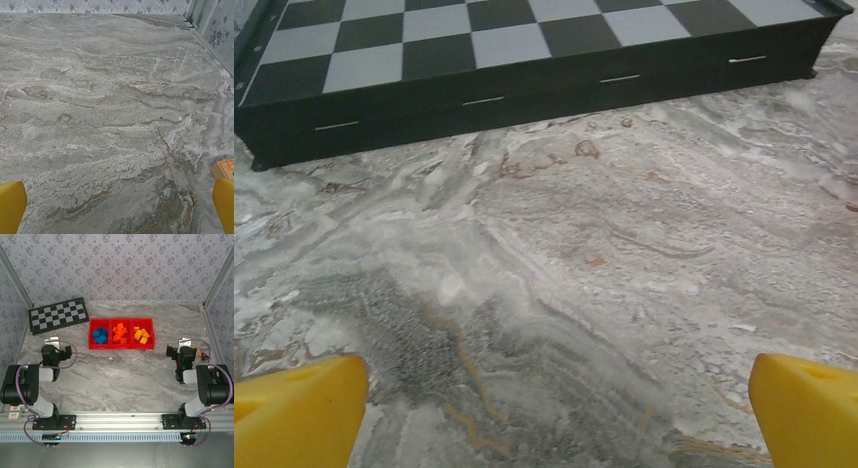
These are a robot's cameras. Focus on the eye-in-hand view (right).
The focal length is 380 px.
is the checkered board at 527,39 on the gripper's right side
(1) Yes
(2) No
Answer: 2
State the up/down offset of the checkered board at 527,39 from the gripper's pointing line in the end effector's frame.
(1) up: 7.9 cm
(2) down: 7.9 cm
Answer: 1
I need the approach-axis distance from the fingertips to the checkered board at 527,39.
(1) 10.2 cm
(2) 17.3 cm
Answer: 2
